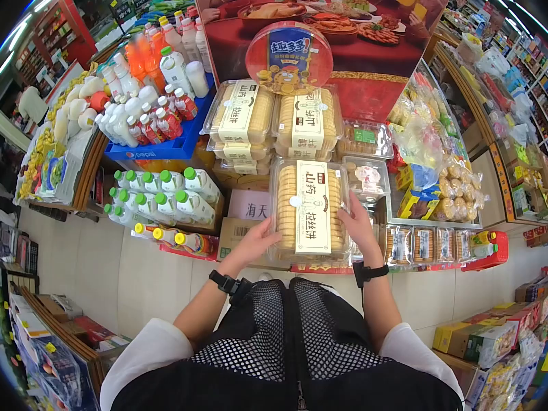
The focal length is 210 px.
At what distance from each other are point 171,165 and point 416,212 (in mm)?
1109

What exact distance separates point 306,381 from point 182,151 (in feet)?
2.371

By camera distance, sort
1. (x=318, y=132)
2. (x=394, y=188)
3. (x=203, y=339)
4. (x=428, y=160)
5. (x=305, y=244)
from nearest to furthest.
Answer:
1. (x=203, y=339)
2. (x=305, y=244)
3. (x=318, y=132)
4. (x=428, y=160)
5. (x=394, y=188)

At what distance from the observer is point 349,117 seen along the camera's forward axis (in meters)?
0.790

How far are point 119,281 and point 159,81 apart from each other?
169.0 cm

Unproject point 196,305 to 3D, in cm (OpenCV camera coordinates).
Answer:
(-16.3, 20.7, 38.1)

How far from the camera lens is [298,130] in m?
0.538

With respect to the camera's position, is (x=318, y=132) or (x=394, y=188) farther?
(x=394, y=188)

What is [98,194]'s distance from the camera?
1.300 meters

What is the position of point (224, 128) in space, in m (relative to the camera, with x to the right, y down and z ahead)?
(-0.142, -0.221, 0.564)

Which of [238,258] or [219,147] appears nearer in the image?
[238,258]

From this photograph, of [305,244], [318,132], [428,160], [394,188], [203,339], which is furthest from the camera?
[394,188]

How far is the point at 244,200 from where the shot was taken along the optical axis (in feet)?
3.357

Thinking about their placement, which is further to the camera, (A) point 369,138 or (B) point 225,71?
(A) point 369,138

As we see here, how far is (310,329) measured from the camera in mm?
290

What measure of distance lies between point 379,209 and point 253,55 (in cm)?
74.9

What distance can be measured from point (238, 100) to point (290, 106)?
6.47 inches

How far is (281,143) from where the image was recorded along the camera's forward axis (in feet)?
1.983

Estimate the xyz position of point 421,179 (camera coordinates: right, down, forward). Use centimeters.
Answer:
(60.5, -10.7, 70.8)

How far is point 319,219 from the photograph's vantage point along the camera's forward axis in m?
0.507

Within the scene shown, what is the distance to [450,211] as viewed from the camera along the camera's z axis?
2.183 feet

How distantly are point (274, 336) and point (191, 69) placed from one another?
83.4cm

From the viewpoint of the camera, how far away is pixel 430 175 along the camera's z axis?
0.659 m
